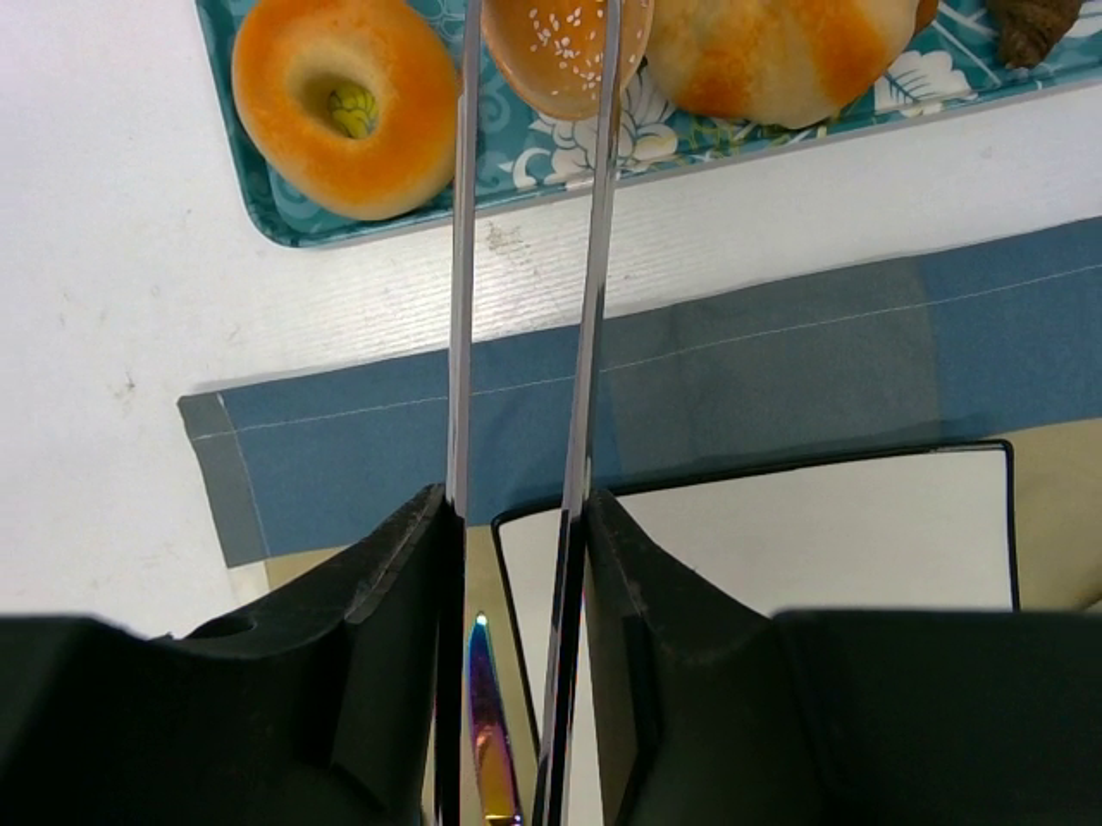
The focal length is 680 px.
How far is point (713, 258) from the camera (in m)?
0.285
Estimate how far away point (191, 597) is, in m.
0.332
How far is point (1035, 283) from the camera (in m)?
0.271
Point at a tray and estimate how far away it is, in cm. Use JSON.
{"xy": [534, 155], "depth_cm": 28.2}
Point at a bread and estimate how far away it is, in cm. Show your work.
Pixel: (300, 52)
Endpoints: (238, 110), (455, 110)
Span in the image = 455 - 238 = 217 px
Physical span ~ 8.5 cm
Depth = focal length * physical span / span in the image = 680 * 8.5 / 217 = 26.6 cm
